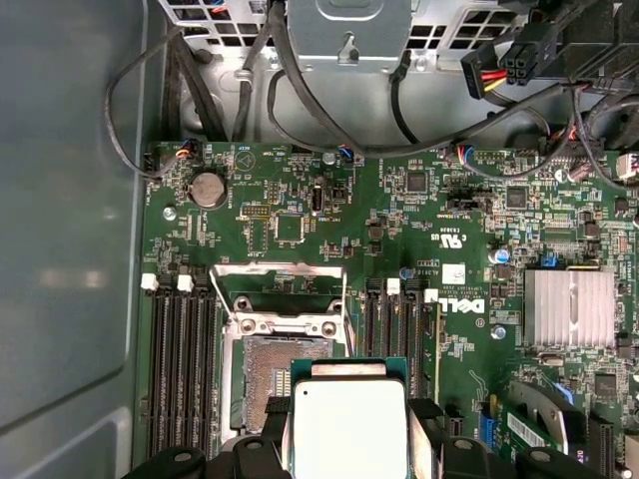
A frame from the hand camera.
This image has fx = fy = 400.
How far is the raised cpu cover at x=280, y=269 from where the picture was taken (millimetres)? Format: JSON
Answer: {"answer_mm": 233}
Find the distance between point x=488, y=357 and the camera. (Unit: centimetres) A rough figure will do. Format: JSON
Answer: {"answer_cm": 23}
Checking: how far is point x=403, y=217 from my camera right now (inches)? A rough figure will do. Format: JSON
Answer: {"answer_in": 9}
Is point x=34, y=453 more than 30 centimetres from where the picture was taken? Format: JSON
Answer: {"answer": false}
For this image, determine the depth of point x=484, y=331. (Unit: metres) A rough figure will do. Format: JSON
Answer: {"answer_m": 0.23}
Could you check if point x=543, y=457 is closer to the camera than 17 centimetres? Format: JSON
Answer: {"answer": true}
